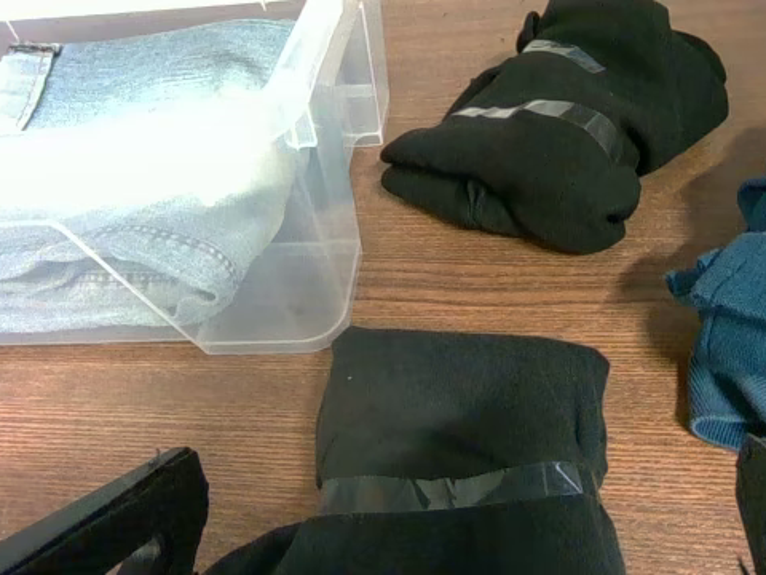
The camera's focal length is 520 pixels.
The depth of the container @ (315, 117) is 17.6cm.
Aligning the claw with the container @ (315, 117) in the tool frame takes 4.7cm to the left and 5.0cm up.
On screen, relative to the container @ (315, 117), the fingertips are lower.
